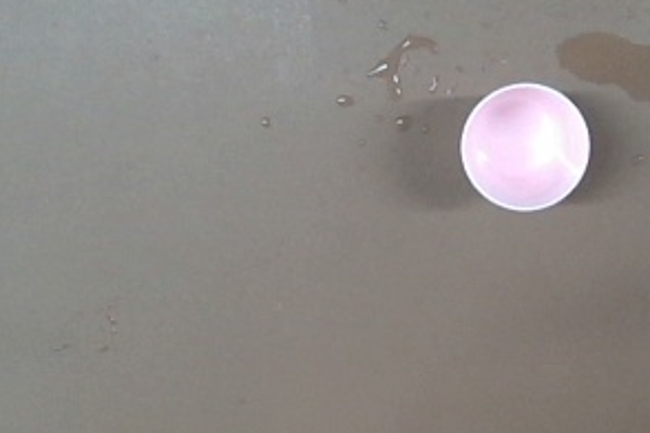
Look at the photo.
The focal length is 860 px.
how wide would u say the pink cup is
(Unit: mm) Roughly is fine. Somewhere near 80 mm.
